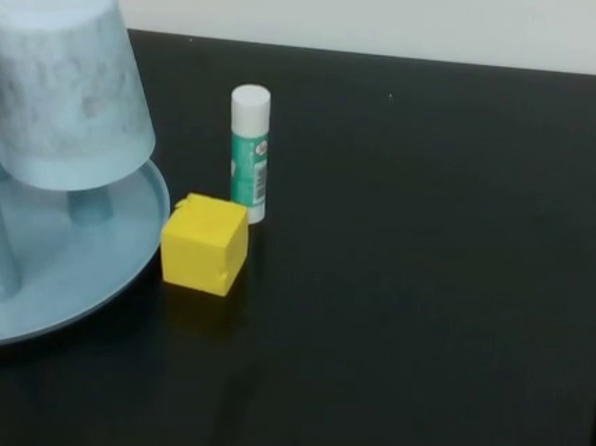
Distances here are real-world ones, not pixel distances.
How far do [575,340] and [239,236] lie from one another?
15.1cm

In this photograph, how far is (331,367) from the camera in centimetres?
33.8

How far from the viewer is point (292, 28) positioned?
52.5cm

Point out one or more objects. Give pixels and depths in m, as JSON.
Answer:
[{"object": "yellow cube", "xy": [206, 245], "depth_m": 0.346}]

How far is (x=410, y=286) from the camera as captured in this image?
1.232 ft

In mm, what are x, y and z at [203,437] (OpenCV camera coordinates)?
(-35, 79, 310)

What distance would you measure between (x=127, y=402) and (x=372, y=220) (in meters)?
0.151

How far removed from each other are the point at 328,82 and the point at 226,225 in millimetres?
173

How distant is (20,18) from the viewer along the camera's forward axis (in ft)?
0.991

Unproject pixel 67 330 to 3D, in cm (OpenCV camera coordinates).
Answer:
(-9.4, 4.4, 34.4)

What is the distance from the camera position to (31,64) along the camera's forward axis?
0.306 meters

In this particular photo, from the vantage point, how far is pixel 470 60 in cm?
52.9

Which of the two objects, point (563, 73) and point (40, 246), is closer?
point (40, 246)

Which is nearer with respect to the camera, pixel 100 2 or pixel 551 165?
pixel 100 2

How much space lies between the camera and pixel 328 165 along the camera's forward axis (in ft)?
1.437

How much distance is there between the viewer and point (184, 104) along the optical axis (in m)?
0.470

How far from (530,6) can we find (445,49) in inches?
2.21
